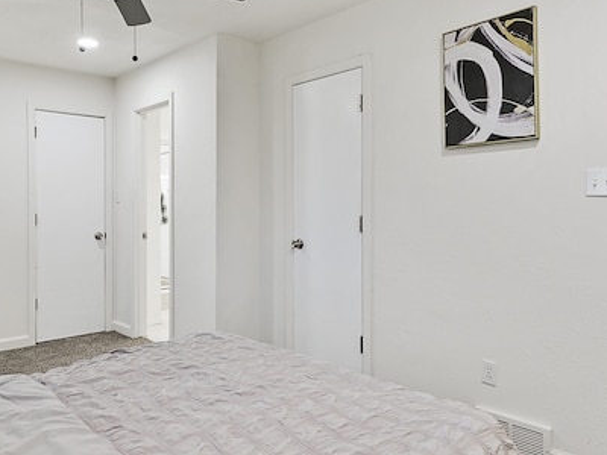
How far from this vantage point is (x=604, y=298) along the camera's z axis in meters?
2.28

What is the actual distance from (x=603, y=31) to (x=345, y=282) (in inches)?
76.0

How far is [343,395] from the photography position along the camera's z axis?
1726 mm

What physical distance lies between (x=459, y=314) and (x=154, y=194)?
3.08 metres

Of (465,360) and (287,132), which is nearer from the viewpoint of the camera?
(465,360)

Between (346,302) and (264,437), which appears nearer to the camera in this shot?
(264,437)

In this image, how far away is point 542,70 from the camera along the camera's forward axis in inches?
95.9

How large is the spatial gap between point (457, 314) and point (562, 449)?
2.37 feet

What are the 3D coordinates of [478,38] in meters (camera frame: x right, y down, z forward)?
(0.87, -0.95, 2.64)

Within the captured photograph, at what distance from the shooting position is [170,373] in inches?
76.0

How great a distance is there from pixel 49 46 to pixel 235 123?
1.59 m

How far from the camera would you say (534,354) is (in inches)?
98.5

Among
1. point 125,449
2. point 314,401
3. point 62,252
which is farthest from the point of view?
point 62,252

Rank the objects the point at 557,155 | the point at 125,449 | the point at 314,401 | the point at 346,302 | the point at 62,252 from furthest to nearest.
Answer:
1. the point at 62,252
2. the point at 346,302
3. the point at 557,155
4. the point at 314,401
5. the point at 125,449

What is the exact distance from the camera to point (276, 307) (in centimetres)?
391

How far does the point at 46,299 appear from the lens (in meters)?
4.57

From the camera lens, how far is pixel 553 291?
95.9 inches

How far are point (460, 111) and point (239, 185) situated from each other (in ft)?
5.68

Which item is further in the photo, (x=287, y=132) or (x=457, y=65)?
(x=287, y=132)

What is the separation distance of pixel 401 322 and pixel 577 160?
1.27 metres

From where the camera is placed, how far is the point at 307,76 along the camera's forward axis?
11.7 ft

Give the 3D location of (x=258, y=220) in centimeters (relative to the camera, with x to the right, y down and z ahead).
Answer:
(-34, -5, 396)

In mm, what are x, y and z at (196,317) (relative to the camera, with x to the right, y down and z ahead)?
(-808, 674, 3954)
